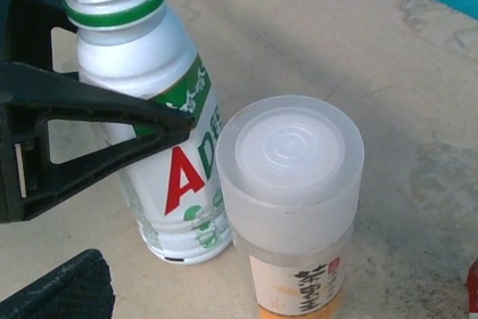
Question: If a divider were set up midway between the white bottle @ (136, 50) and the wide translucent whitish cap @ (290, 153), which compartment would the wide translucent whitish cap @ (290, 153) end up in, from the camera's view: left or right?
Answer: right

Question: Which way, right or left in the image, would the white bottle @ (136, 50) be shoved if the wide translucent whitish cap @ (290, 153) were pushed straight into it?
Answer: left

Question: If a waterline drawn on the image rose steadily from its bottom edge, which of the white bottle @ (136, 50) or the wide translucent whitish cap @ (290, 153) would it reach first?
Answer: the wide translucent whitish cap

